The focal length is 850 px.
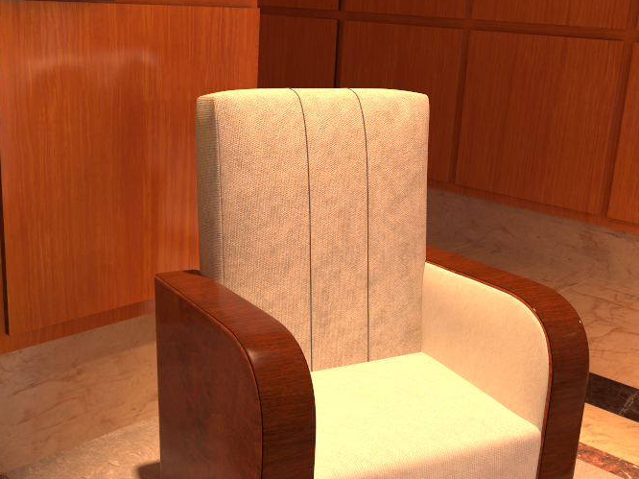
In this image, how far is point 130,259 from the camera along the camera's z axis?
2.16 m

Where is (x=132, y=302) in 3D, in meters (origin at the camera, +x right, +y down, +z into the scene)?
(-0.49, 0.16, 2.20)

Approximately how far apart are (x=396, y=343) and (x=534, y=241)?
2.30 metres

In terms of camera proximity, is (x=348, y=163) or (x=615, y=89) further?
(x=615, y=89)

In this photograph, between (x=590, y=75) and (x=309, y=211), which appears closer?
(x=309, y=211)

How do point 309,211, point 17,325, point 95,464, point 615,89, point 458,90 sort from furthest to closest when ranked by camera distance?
point 458,90
point 615,89
point 95,464
point 17,325
point 309,211

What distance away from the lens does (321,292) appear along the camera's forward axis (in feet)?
6.07

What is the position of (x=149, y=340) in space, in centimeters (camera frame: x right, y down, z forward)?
(-47, 28, 232)

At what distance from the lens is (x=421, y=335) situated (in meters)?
2.03

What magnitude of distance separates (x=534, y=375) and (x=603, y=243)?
2331 millimetres

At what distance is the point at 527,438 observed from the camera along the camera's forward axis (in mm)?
1696

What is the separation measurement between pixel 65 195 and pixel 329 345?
710mm

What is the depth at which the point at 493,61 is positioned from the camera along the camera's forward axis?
4028mm

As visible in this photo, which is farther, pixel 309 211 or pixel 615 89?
pixel 615 89

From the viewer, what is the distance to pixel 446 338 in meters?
1.95

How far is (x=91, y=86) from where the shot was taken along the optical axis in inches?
77.4

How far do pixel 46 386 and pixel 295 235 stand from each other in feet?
2.60

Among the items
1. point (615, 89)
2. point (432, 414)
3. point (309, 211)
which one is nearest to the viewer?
point (432, 414)

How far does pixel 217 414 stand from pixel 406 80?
3.12m

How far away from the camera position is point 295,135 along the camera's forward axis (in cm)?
179

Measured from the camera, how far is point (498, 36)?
399cm

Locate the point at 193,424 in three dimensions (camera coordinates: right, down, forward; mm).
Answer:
(-250, 366, 1673)

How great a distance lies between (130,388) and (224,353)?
0.91 m
